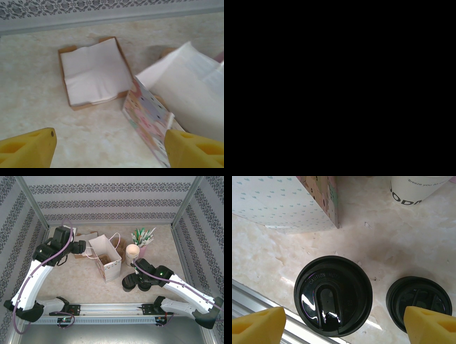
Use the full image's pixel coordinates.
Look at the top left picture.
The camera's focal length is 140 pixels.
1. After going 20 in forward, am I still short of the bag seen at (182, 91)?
no
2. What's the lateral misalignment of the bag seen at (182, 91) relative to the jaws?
Best guess: 160 mm to the right.
